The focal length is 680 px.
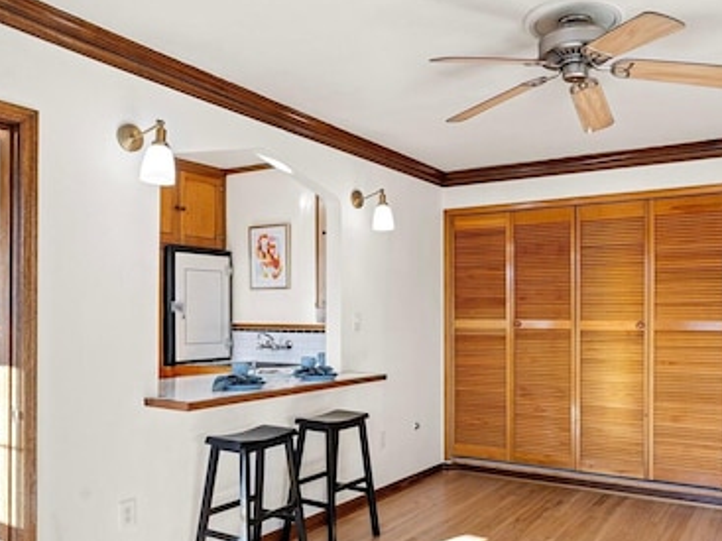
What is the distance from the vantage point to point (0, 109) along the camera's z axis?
2617 mm

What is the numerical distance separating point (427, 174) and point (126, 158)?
268 centimetres

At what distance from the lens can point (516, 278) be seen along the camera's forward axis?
515 centimetres

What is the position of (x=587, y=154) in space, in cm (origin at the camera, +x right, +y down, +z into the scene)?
(161, -82, 475)

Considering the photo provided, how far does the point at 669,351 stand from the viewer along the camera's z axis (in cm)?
445

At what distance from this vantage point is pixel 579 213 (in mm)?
4881

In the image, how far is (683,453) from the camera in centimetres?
435

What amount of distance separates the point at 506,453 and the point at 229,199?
307 centimetres

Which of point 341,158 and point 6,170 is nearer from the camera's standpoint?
point 6,170

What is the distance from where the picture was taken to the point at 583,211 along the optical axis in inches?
191

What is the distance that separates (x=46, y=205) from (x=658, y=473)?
4.01 meters

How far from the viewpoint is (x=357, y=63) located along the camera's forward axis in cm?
316

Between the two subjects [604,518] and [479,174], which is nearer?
[604,518]

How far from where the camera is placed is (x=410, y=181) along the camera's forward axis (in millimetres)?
5145

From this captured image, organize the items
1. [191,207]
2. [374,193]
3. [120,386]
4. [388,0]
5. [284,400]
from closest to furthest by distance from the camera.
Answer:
[388,0]
[120,386]
[284,400]
[374,193]
[191,207]

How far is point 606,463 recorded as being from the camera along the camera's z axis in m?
4.65

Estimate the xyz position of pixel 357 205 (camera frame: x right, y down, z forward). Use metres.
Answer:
(-0.02, -0.42, 4.48)

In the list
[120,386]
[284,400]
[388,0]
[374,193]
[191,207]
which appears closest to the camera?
[388,0]

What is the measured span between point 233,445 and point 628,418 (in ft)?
9.46

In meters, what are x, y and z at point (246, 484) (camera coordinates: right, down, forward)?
(-0.51, 0.98, 3.09)

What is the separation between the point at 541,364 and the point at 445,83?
2479 millimetres

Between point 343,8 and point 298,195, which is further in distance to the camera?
point 298,195

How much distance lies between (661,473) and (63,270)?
3868 mm
